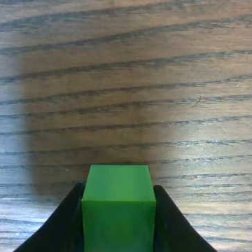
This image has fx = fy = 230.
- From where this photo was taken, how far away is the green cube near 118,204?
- 3.1in
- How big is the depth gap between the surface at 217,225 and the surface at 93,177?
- 1.1in
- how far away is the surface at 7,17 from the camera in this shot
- 3.4in
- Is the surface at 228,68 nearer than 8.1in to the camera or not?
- yes
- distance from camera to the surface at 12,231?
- 4.5in
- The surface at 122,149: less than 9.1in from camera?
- yes
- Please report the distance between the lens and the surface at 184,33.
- 3.6in
